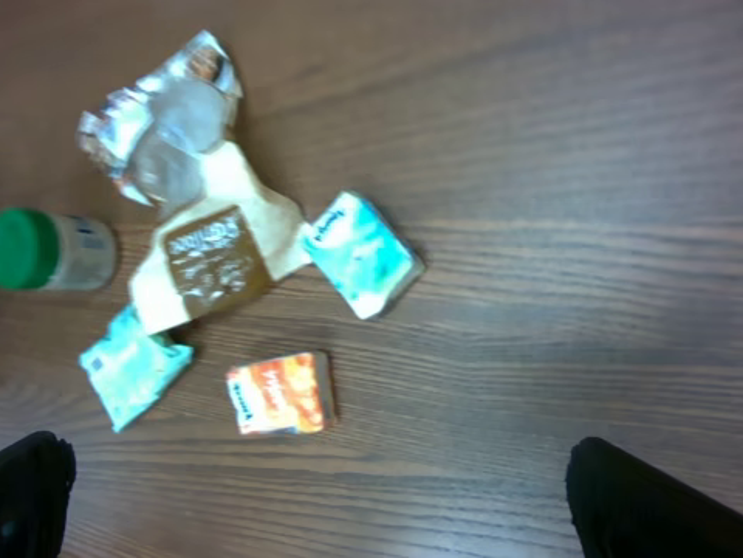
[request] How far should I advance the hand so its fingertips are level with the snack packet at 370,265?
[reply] 22.6 cm
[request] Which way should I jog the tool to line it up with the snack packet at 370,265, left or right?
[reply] right
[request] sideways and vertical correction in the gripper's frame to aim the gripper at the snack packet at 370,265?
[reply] right 2.4 cm and down 5.7 cm
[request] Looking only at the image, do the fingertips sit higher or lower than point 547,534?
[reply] higher
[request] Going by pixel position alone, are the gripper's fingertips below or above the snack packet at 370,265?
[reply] below
